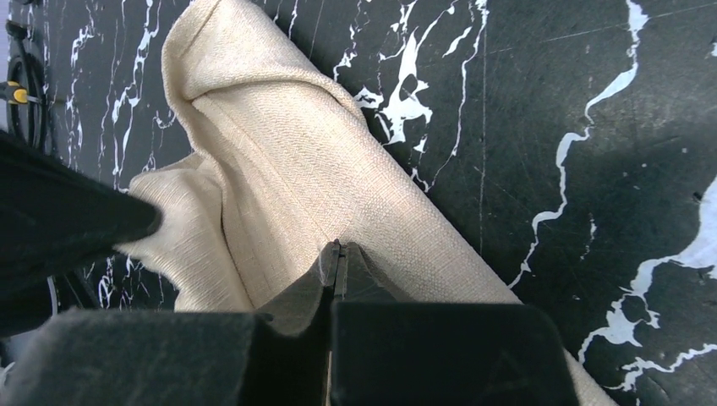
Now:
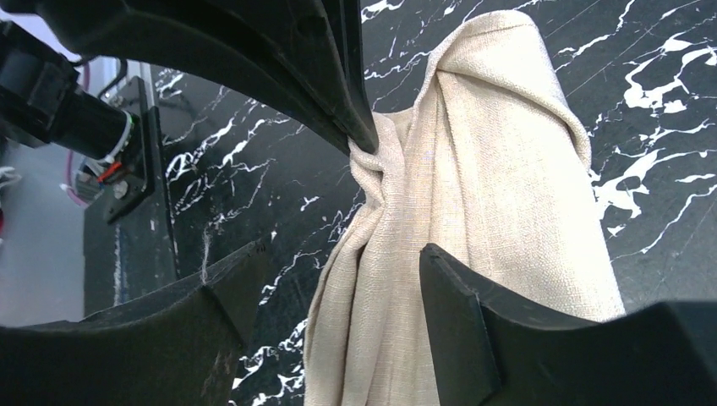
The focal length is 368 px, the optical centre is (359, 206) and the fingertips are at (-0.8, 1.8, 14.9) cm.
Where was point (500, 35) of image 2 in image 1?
[209, 27]
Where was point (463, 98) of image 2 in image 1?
[227, 112]
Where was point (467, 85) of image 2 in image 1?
[221, 97]
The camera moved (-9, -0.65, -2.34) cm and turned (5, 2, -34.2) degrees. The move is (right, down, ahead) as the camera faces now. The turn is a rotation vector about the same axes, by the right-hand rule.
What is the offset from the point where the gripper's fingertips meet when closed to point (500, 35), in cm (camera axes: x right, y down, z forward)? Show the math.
Match in image 1: (209, 27)
Lens distortion: small
With the camera's turn undone = (209, 27) rotated by (-5, -2, 34.2) degrees = (315, 8)
Parallax in x = 315 − 500 = -185 px
Pixels from centre = 315 − 359 = -44 px
Depth = (focal length × move right − pixels from centre × move ahead) ÷ parallax = (368 × (-9) − (-44) × (-2.34)) ÷ (-185) = (-3312 − 102.96) ÷ (-185) = -3414.96 ÷ (-185) = 18.5 cm
Right of the camera ≈ 7.1 cm
Down from the camera ≈ -8.7 cm
Offset = (right, down, depth) − fingertips = (7.1, -8.7, 18.5) − (-0.8, 1.8, 14.9) = (7.9, -10.5, 3.6) cm
Between the fingers? no
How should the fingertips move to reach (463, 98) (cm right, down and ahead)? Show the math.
Match in image 1: (227, 112)
Lens distortion: small
With the camera's turn undone = (227, 112) rotated by (-5, -2, 34.2) degrees = (282, 83)
Parallax in x = 282 − 463 = -181 px
Pixels from centre = 282 − 359 = -77 px
Depth = (focal length × move right − pixels from centre × move ahead) ÷ parallax = (368 × (-9) − (-77) × (-2.34)) ÷ (-181) = (-3312 − 180.18) ÷ (-181) = -3492.18 ÷ (-181) = 19.3 cm
Right of the camera = (x − centre x) × depth ÷ focal length = (463 − 359) × 19.3 ÷ 368 = 5.5 cm
Down from the camera = (y − centre y) × depth ÷ focal length = (98 − 206) × 19.3 ÷ 368 = -5.7 cm
Offset = (right, down, depth) − fingertips = (5.5, -5.7, 19.3) − (-0.8, 1.8, 14.9) = (6.3, -7.5, 4.4) cm
Between the fingers? no
